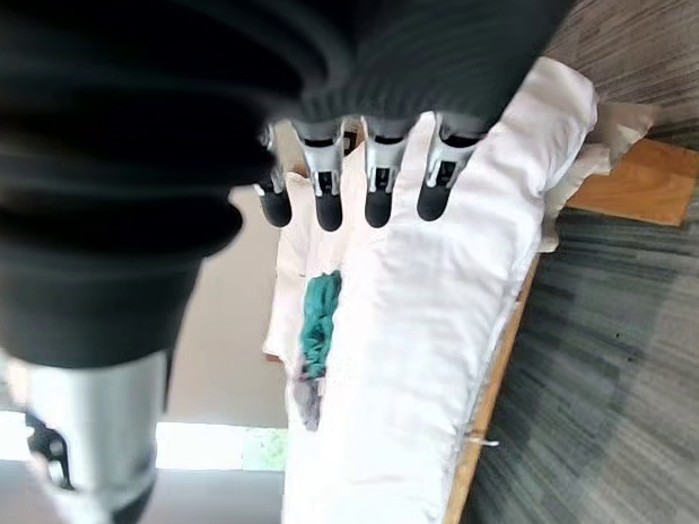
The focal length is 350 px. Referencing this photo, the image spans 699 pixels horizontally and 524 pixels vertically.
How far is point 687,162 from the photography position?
0.594 metres

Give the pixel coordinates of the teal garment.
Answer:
(316, 324)

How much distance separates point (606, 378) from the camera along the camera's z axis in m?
0.702

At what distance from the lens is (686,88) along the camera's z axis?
645mm

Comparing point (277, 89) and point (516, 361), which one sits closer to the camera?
point (277, 89)

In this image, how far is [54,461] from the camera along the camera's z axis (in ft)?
0.332

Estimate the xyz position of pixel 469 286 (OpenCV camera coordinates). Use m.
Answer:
(0.179, 0.037, 0.543)

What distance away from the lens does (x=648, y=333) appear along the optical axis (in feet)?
2.116

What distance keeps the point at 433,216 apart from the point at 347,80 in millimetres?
108

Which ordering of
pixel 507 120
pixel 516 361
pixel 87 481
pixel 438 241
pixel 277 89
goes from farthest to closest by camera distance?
pixel 516 361 > pixel 438 241 > pixel 507 120 > pixel 87 481 > pixel 277 89

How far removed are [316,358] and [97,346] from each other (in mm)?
647

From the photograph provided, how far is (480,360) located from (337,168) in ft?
1.708

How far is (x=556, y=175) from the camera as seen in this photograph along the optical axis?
49.2cm

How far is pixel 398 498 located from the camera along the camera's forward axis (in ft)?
2.078

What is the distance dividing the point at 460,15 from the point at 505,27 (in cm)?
1.0

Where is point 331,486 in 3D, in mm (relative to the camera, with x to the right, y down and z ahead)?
(-32, 401, 622)

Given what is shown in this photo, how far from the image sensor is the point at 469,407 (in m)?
0.605

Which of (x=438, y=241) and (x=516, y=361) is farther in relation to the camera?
(x=516, y=361)
